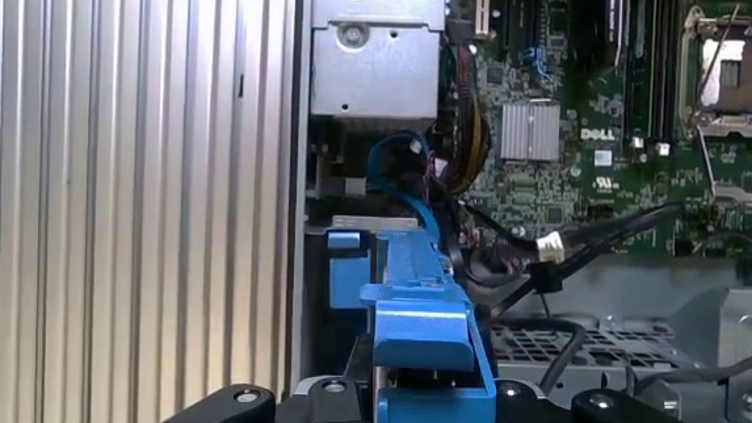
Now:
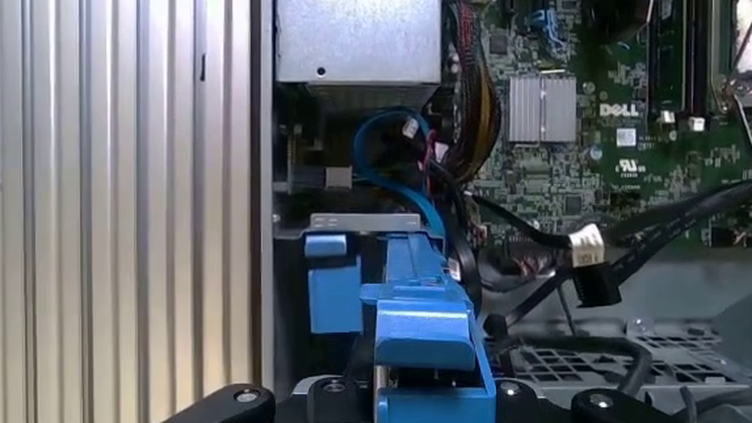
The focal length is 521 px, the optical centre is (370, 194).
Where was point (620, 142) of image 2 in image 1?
[597, 162]
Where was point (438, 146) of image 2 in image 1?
[438, 162]
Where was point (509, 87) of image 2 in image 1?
[502, 112]
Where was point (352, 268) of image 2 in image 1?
[364, 259]
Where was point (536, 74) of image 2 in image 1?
[526, 101]
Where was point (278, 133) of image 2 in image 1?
[310, 151]
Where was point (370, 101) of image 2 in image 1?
[382, 127]
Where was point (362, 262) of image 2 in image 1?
[372, 254]
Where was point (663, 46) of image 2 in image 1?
[636, 82]
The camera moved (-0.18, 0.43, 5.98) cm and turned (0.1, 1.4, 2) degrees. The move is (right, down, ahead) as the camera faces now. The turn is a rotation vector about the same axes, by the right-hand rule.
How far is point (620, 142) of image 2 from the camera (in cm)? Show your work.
Match in image 1: (597, 162)
Lens distortion: small
Corrected for the turn = (597, 162) rotated by (-0.1, -1.4, -2) degrees = (581, 156)
Shift in x = 581 - 620 = -39 px
Pixels from centre = 581 - 370 = 211 px
Depth = (focal length × move right - pixels from centre × move ahead) / shift = (521 × (-0.18) - 211 × 5.98) / (-39) = (-93.78 - 1261.78) / (-39) = -1355.56 / (-39) = 34.8 cm
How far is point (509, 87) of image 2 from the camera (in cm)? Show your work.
Match in image 1: (502, 112)
Lens distortion: small
Corrected for the turn = (502, 112) rotated by (-0.1, -1.4, -2) degrees = (486, 109)
Shift in x = 486 - 509 = -23 px
Pixels from centre = 486 - 370 = 116 px
Depth = (focal length × move right - pixels from centre × move ahead) / shift = (521 × (-0.18) - 116 × 5.98) / (-23) = (-93.78 - 693.68) / (-23) = -787.46 / (-23) = 34.2 cm
